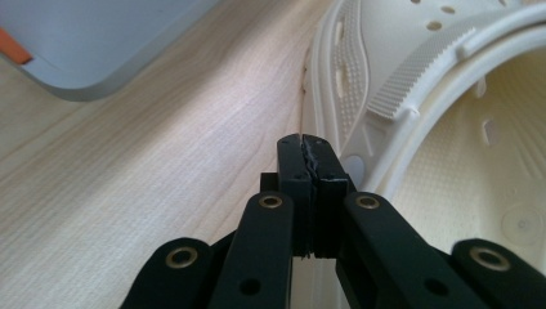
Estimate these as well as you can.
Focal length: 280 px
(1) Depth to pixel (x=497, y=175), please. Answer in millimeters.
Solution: around 172 mm
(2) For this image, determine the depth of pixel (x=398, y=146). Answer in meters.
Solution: around 0.088 m
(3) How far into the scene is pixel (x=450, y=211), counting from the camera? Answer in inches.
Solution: around 6.6 in
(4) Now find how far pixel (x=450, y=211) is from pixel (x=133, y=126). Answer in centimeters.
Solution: around 18.7 cm
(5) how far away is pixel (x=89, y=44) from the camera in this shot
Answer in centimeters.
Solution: around 14.3 cm
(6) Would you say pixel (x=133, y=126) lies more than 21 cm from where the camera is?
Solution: no
